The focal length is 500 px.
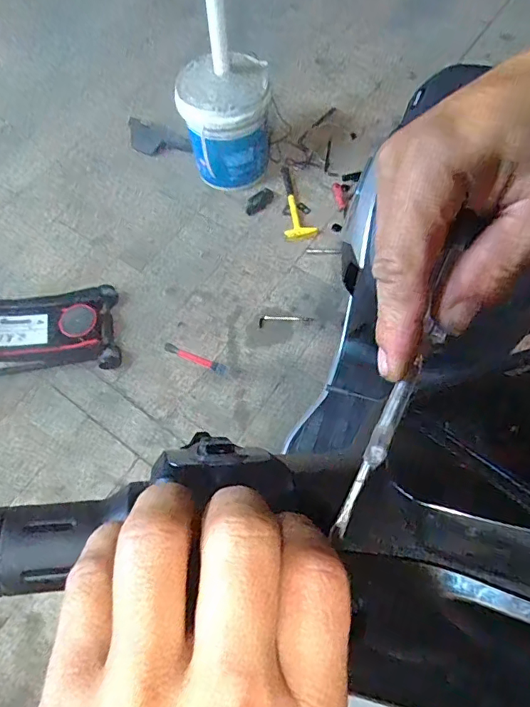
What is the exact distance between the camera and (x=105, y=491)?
1263 millimetres

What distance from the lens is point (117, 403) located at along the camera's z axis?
1.357m

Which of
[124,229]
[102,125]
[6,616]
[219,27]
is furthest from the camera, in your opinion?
[102,125]

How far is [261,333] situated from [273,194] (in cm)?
46.0

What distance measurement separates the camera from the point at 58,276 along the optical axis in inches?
59.90

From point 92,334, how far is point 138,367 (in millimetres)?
154

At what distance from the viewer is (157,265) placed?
4.949 feet

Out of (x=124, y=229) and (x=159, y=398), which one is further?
(x=124, y=229)

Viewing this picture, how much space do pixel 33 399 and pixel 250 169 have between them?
0.909 meters

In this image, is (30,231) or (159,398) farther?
(30,231)

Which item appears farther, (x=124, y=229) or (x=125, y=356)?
(x=124, y=229)

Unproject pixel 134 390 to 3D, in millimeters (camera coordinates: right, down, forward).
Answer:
(-356, 100, 1365)

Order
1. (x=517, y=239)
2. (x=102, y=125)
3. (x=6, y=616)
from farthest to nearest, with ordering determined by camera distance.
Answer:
(x=102, y=125)
(x=6, y=616)
(x=517, y=239)

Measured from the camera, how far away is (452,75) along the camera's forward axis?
74.2cm

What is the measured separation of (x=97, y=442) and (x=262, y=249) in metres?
0.719

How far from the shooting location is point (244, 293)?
146.2 cm

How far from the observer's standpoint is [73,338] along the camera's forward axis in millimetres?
1373

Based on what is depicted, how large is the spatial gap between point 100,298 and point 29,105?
3.148 feet

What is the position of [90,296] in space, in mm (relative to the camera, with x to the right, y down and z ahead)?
(-492, -161, 1408)

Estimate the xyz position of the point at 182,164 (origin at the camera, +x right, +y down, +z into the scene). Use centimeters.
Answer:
(-26.8, -61.7, 163.4)

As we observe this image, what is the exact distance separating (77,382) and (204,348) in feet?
1.171

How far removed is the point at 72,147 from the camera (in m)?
1.725

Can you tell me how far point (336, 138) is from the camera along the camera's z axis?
161.3 centimetres
